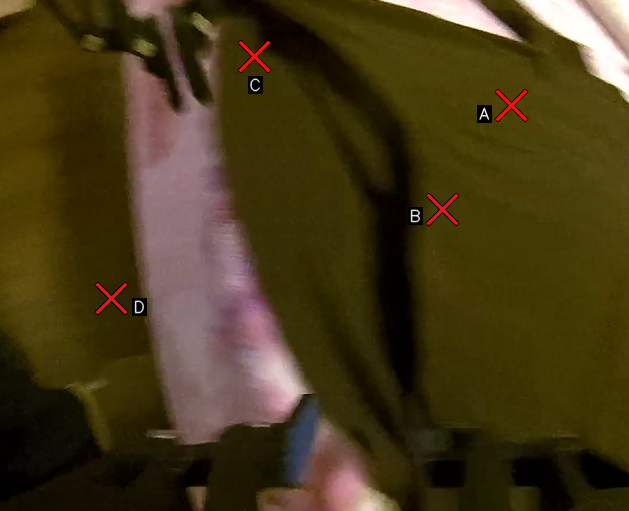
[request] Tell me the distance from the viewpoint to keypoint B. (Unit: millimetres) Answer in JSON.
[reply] {"result_mm": 263}
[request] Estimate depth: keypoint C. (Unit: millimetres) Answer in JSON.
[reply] {"result_mm": 289}
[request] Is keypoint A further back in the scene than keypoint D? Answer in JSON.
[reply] {"result": false}
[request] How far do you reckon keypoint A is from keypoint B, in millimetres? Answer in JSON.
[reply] {"result_mm": 192}
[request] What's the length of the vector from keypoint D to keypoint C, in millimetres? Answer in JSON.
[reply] {"result_mm": 571}
